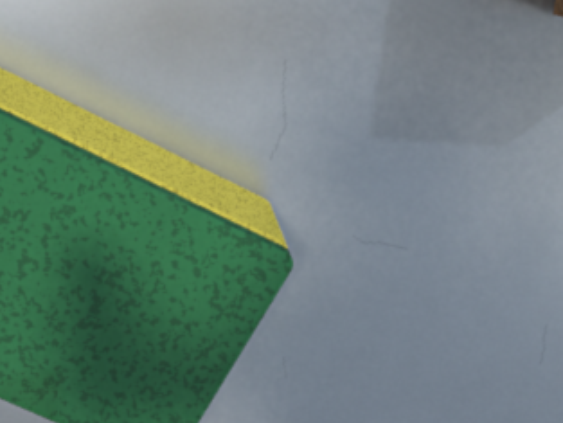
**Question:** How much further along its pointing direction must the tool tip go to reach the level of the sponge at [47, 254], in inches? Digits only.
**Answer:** 3.2

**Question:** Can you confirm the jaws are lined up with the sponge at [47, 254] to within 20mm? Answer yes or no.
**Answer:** No.

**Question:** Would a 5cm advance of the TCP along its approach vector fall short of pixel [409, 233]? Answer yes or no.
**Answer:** Yes.

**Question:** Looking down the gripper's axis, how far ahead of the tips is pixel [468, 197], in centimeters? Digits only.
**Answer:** 12.3

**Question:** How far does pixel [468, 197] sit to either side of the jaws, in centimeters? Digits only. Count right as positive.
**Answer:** +7.3

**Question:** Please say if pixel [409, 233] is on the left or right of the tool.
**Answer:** right

